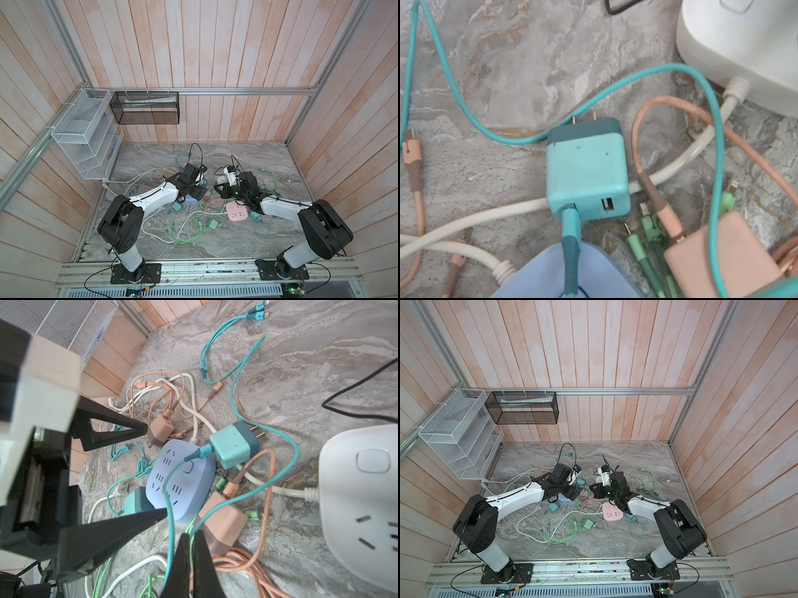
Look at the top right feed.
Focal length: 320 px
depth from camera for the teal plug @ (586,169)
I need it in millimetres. About 156 millimetres.
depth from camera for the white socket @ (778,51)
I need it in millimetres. About 156 millimetres.
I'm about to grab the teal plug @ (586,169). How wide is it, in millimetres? About 40 millimetres.
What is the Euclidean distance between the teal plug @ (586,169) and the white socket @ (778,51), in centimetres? I'd say 10.9 centimetres.
